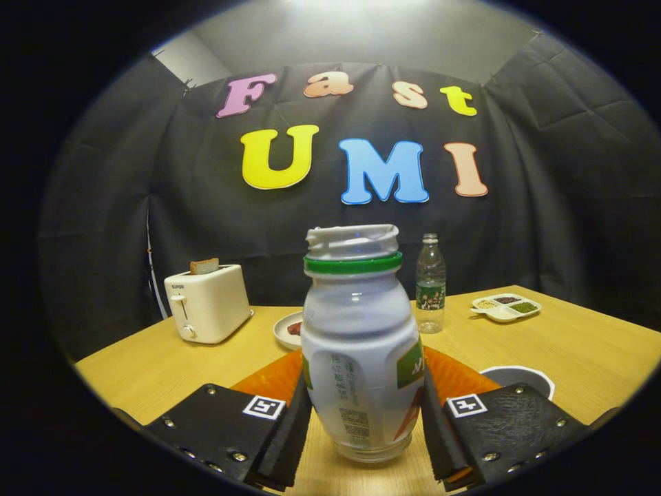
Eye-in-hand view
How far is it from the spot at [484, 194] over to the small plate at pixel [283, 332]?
It comes to 88.0 cm.
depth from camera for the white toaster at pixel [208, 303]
The camera is 38.7 cm from the white toaster at pixel [208, 303].
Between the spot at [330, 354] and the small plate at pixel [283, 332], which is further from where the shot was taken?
The small plate at pixel [283, 332] lies farther out.
